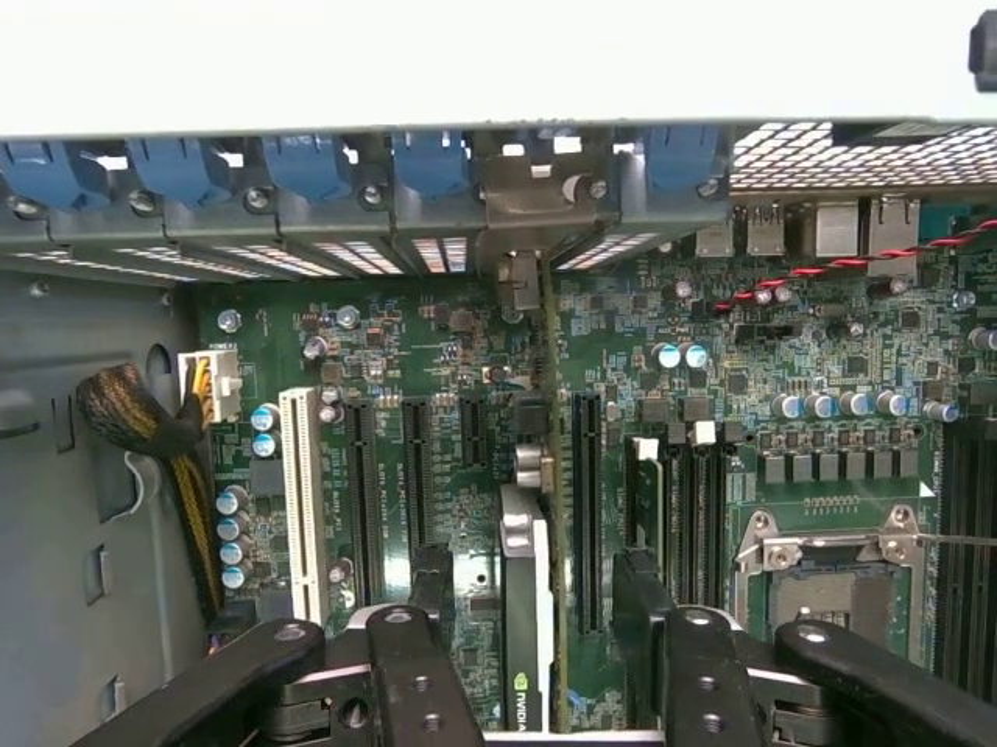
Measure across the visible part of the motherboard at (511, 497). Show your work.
True size ≈ 27.3 cm
Endpoints: (220, 523), (943, 459)
Size in pixels = √((943 − 220)² + (523 − 459)²) = 726 px
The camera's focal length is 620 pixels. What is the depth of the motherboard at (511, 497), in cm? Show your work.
Distance = focal length × true size / size in pixels = 620 × 27.3 / 726 = 23.3 cm
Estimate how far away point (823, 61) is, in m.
0.071
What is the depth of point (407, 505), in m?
0.226
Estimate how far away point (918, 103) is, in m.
0.073
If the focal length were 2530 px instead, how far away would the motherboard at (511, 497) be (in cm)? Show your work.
Distance = focal length × true size / size in pixels = 2530 × 27.3 / 726 = 95.1 cm
